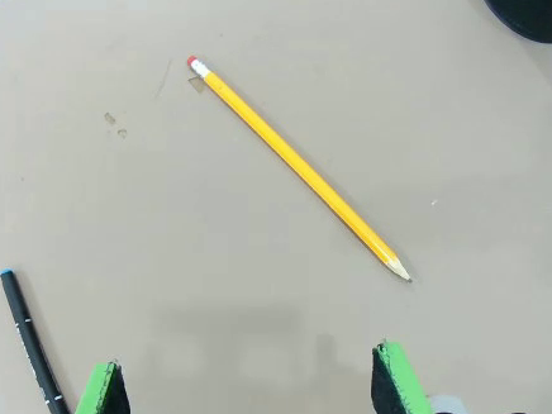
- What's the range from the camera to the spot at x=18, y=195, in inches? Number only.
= 10.6
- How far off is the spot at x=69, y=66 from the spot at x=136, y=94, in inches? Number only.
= 2.3
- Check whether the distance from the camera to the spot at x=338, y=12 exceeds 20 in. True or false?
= false
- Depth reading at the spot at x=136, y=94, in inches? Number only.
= 10.8
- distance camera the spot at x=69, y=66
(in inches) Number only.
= 11.1
